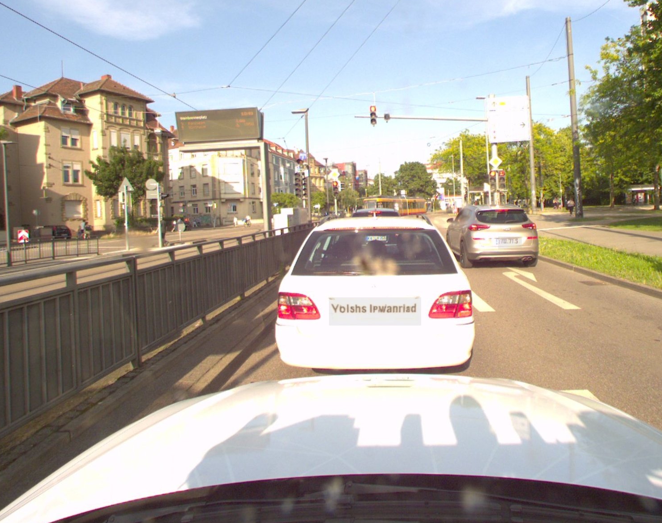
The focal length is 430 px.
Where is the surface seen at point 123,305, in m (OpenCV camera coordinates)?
(-1.70, 0.33, 3.88)

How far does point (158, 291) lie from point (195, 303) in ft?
2.89

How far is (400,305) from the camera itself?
3676 millimetres

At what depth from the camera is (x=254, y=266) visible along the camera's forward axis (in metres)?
7.52

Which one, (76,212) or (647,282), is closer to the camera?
(647,282)

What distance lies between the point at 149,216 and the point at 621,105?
5013 centimetres

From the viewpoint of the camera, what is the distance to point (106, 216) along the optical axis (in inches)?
1966

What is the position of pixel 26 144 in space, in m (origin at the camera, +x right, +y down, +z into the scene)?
(-31.29, -12.20, 47.45)

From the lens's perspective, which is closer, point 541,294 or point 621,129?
point 541,294

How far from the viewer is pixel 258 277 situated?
7727 millimetres

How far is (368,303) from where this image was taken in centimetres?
353

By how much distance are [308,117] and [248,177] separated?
67.0m

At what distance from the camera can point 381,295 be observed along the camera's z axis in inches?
138

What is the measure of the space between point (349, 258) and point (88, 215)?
2111 inches

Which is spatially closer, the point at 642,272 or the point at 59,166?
the point at 642,272

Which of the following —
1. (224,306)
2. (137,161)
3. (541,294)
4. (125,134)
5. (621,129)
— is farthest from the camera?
(125,134)

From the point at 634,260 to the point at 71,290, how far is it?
34.1ft

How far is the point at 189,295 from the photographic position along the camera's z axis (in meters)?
5.08

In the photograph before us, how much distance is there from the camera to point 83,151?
49486mm

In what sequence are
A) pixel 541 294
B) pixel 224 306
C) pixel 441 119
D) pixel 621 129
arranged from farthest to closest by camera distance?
pixel 621 129 → pixel 441 119 → pixel 541 294 → pixel 224 306

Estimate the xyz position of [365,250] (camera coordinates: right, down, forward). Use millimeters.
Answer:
(306, -101, 3674)

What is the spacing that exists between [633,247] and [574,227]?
1076 centimetres

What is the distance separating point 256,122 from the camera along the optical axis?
8.57 meters
